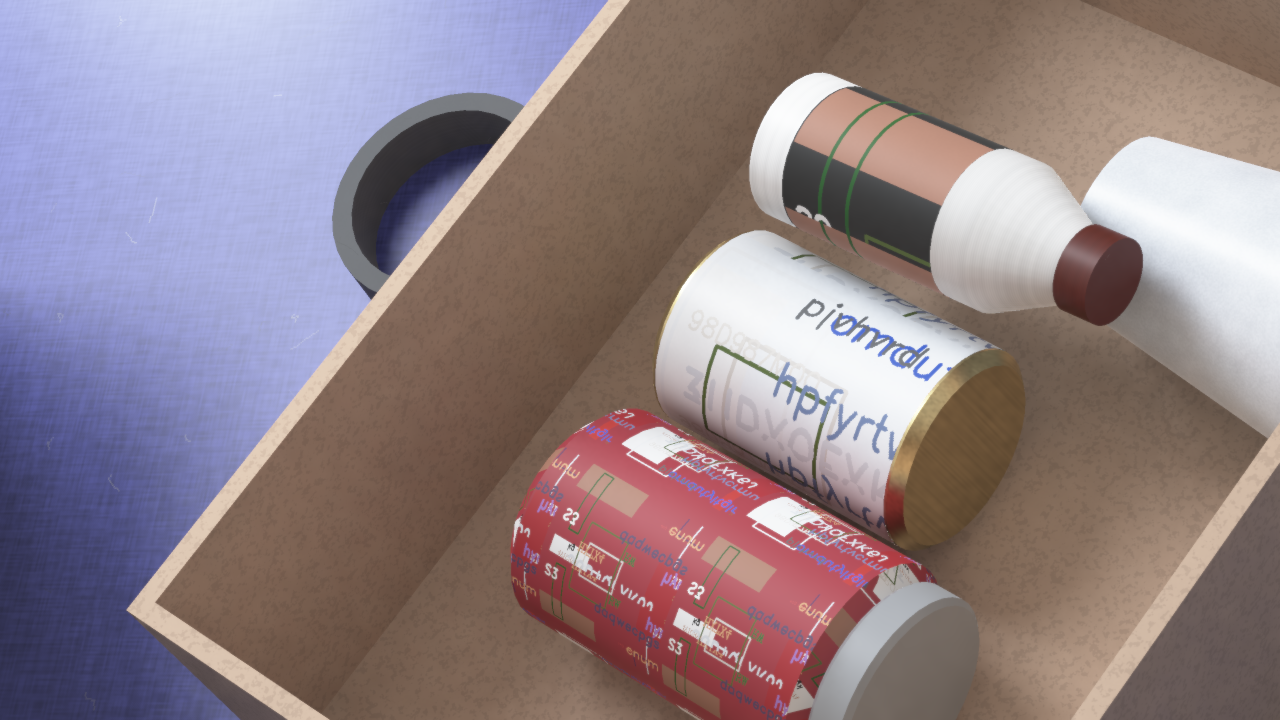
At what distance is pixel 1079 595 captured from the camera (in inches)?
44.04

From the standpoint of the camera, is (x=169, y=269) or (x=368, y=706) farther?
(x=169, y=269)

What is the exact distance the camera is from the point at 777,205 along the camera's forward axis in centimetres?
113.5

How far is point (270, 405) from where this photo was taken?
127.0 cm

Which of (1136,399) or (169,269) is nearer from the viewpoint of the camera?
(1136,399)

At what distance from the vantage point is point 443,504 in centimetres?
119.5

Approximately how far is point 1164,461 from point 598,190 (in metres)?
0.220

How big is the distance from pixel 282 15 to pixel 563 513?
343 mm

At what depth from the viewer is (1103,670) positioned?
1.103m

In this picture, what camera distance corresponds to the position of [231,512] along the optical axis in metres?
1.104

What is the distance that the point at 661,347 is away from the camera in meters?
1.143

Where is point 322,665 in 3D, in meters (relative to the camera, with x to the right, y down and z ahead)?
(-0.111, 0.107, 1.180)

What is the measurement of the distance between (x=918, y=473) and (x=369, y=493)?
0.195 metres

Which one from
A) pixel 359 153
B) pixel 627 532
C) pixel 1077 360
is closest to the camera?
pixel 627 532

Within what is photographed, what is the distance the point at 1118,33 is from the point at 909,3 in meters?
0.083

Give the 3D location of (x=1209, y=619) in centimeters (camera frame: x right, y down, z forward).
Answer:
(16.9, 7.7, 99.7)

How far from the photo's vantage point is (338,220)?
127.2 centimetres
